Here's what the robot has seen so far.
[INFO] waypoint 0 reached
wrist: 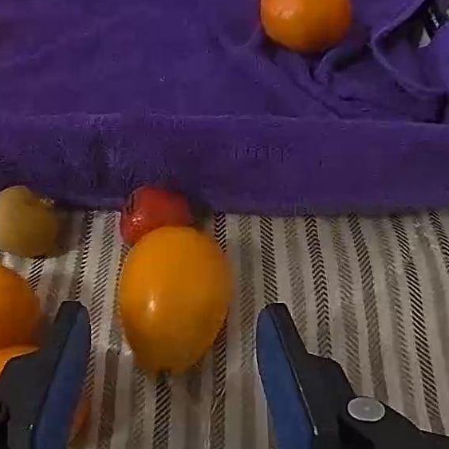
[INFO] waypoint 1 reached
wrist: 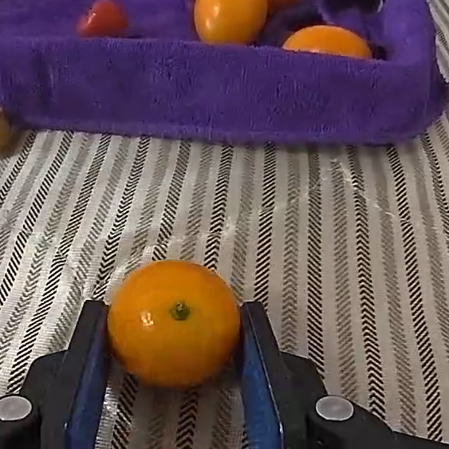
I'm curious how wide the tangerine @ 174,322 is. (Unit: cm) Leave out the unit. 3.0
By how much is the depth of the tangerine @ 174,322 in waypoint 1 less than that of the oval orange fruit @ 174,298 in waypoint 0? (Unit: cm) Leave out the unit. 2.3
